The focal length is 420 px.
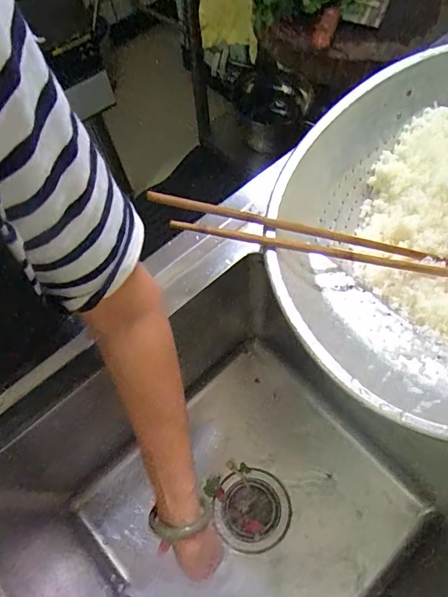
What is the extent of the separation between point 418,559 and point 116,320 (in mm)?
518

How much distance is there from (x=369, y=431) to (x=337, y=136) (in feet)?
1.329

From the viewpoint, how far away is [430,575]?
0.507 metres

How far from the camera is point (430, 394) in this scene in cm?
38.7

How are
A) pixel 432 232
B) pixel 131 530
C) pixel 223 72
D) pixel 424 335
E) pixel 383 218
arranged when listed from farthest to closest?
pixel 223 72, pixel 131 530, pixel 383 218, pixel 432 232, pixel 424 335

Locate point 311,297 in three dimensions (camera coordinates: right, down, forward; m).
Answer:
(0.092, 0.001, 0.436)

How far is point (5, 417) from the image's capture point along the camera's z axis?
16.64 inches

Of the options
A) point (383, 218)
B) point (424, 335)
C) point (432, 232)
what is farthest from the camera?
point (383, 218)

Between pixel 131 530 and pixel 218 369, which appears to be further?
pixel 218 369

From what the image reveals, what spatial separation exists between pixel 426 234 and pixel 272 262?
0.198 metres

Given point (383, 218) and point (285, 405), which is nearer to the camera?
point (383, 218)

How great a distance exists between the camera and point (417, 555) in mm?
526

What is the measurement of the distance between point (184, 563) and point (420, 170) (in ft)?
1.737

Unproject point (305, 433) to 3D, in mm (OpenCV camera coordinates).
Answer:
(128, 211, 628)

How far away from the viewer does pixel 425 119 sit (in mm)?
575

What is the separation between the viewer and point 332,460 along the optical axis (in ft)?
1.993

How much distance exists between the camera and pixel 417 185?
0.512 meters

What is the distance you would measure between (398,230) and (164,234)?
27.4cm

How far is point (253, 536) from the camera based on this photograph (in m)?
0.578

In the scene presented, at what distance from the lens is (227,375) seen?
67.1cm

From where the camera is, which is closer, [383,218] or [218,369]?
[383,218]

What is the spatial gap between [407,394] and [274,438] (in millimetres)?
299

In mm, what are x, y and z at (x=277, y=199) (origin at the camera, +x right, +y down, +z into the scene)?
(65, -118, 518)
